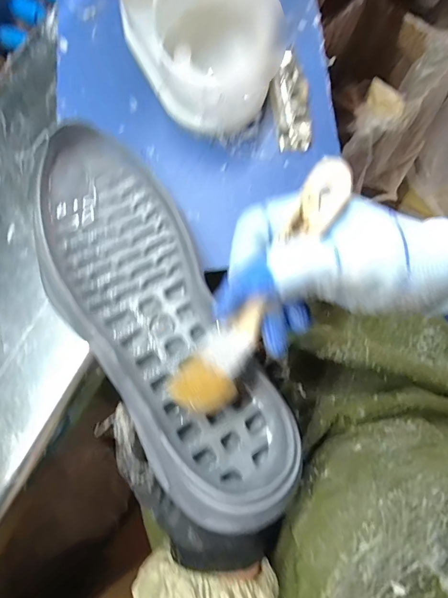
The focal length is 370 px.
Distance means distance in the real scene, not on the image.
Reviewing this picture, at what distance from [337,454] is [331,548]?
2.95 inches

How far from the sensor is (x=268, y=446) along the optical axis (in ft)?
0.861

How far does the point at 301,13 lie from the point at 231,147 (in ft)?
0.554

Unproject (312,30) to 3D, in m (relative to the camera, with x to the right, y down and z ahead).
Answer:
(0.088, -0.266, 0.371)

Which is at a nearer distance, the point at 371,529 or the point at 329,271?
the point at 329,271

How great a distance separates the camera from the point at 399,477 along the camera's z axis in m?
0.276

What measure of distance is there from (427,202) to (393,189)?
0.832 ft

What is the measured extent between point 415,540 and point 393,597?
0.131 feet

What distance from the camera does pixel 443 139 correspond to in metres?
0.961

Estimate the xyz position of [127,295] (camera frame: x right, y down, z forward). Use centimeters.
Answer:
(-7.5, -0.2, 29.2)

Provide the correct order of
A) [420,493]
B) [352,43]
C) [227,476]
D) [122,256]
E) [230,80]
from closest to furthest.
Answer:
[420,493] → [227,476] → [122,256] → [230,80] → [352,43]

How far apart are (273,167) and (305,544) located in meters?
0.311

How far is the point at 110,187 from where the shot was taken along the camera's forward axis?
0.309 meters

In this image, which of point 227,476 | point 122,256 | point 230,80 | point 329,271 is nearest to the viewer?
point 329,271

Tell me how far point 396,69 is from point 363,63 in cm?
7.7

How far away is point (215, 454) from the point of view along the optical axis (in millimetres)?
254

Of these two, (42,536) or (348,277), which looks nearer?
(348,277)

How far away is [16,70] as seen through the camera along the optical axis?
37.6cm

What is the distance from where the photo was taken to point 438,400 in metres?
0.350

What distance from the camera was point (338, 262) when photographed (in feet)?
0.585

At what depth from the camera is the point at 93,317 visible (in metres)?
0.278

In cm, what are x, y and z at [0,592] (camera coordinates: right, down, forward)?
(-39.1, 51.2, 65.4)

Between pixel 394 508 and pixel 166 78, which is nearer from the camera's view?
pixel 394 508
